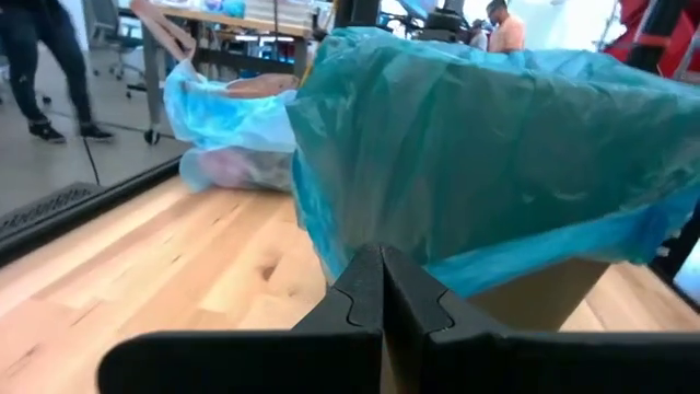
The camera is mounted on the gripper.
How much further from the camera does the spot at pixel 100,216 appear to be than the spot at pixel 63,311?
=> 12 centimetres.
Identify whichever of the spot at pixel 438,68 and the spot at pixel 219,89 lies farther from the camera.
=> The spot at pixel 219,89.
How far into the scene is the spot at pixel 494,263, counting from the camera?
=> 16 centimetres.
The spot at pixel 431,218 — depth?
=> 17 centimetres.
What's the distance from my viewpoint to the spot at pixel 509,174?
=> 16 centimetres.
